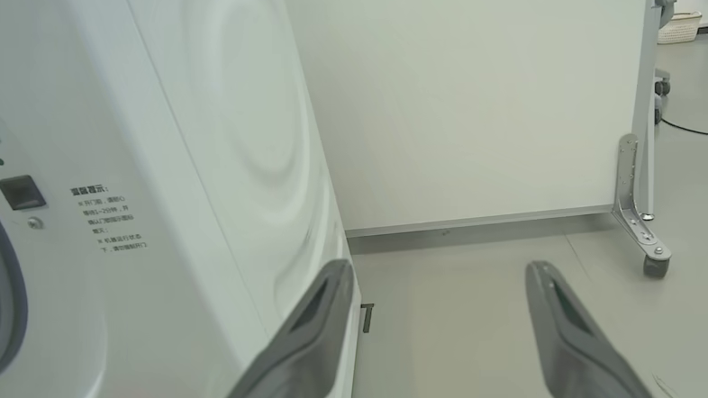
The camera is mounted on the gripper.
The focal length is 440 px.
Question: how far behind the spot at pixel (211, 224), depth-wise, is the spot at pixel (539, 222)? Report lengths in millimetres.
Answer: about 647 millimeters

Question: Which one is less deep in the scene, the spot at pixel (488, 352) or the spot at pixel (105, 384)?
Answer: the spot at pixel (105, 384)

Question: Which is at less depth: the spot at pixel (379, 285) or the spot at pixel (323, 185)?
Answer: the spot at pixel (323, 185)

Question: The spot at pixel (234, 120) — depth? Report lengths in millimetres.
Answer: about 382 millimeters

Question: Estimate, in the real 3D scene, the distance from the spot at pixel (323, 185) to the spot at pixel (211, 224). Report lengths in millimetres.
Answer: about 348 millimeters

